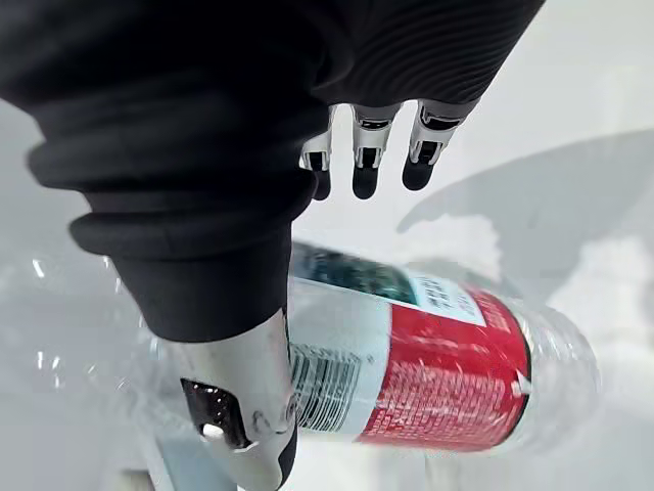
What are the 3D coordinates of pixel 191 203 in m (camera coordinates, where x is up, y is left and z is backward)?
(0.009, 0.021, -0.051)

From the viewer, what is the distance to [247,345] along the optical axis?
7.0cm

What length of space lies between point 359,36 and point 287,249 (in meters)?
0.047

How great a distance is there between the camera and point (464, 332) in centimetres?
11.7

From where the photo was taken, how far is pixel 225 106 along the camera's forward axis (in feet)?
0.140

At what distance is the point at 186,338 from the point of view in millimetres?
66

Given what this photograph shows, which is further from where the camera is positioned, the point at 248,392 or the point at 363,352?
the point at 363,352

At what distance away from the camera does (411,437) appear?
0.352 ft

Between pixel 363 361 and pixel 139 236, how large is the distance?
76mm

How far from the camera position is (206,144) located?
4.6cm

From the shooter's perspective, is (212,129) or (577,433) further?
(577,433)

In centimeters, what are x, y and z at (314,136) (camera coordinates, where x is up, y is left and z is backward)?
(2.3, 0.1, -6.0)

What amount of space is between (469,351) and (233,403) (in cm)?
8.6

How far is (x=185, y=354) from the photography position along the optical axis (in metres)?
0.067

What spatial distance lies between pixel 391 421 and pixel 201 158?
0.102 metres

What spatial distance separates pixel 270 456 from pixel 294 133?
80 mm

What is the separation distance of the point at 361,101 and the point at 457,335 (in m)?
0.088

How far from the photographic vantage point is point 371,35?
0.066m

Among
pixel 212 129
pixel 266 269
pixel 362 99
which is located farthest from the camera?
pixel 362 99

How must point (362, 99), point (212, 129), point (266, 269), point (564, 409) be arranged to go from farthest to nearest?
point (564, 409)
point (362, 99)
point (266, 269)
point (212, 129)

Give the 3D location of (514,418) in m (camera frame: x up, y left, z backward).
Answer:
(-0.062, -0.075, -0.118)

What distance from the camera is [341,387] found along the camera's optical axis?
0.322ft
